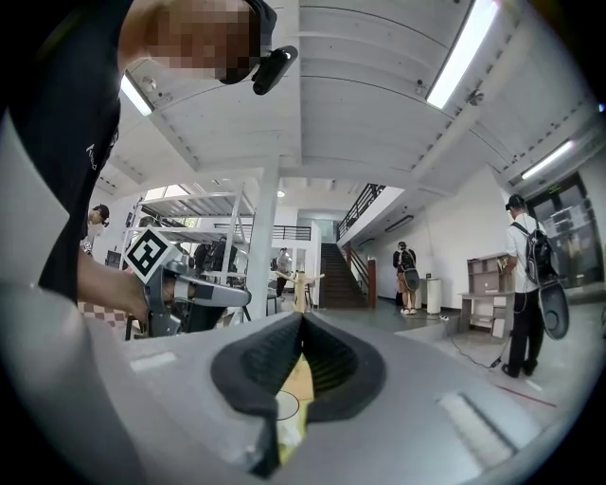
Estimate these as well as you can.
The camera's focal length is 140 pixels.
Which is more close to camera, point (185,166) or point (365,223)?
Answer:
point (185,166)
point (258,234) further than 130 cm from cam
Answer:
yes
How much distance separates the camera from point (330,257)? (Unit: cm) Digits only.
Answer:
469
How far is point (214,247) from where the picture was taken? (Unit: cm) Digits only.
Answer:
122
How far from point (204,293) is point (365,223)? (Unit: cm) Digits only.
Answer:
470
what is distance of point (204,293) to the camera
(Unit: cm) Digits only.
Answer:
19
